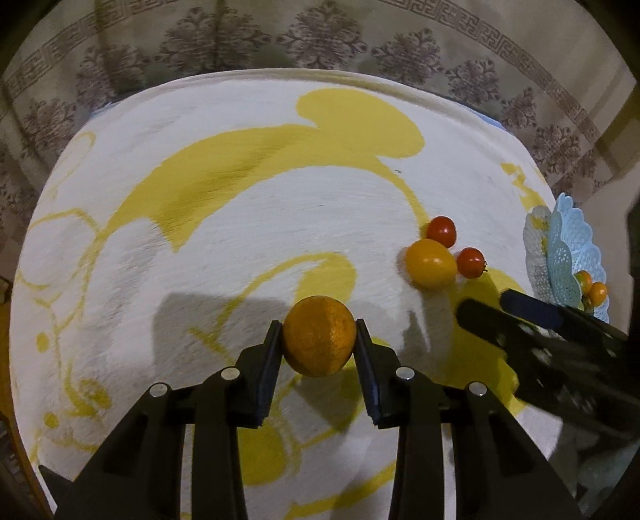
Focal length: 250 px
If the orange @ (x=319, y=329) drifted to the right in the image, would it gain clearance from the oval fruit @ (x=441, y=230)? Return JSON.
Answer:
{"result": "no"}
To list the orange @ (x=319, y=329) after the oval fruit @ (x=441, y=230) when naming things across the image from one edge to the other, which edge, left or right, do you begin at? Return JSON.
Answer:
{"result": "right"}
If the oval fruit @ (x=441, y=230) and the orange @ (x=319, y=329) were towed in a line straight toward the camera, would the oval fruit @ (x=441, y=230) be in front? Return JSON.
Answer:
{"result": "no"}
